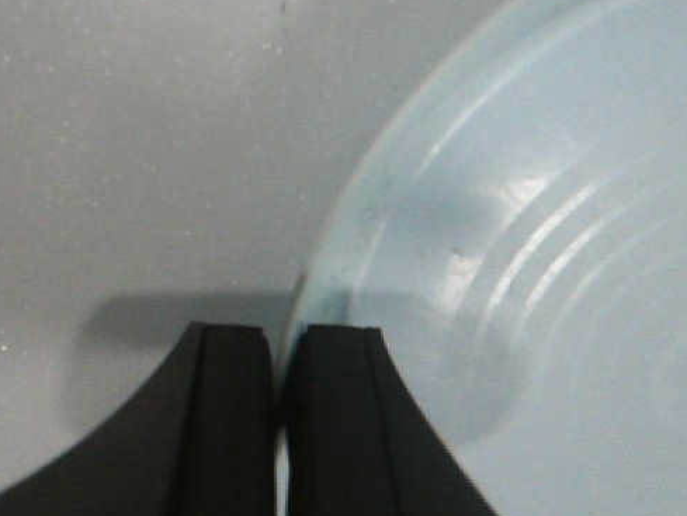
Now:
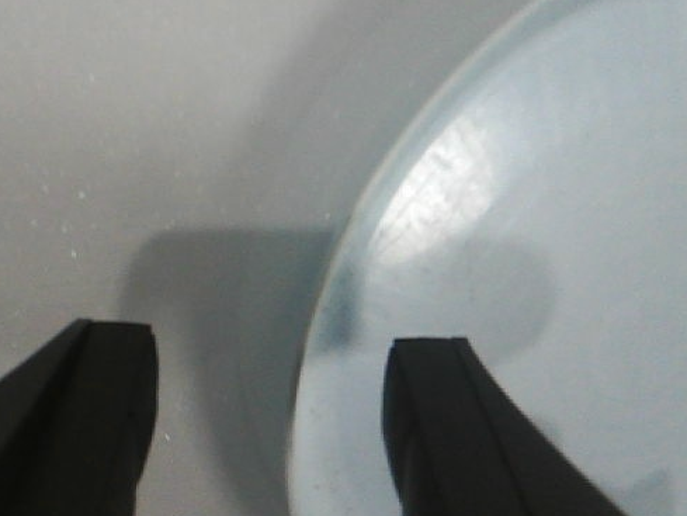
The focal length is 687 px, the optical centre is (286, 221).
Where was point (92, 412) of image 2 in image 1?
on the gripper
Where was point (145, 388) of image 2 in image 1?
on the gripper
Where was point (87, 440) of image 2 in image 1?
on the gripper
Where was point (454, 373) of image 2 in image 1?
on the gripper
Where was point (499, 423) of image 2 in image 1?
on the gripper
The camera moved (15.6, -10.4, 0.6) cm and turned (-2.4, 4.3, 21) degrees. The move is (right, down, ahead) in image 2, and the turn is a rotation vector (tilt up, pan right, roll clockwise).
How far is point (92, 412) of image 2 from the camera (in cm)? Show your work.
In image 1: it moves with the camera, so can't triangulate
Depth ~ 9.1 cm
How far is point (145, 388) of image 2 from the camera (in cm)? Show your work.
In image 1: it moves with the camera, so can't triangulate
Depth ~ 10.4 cm
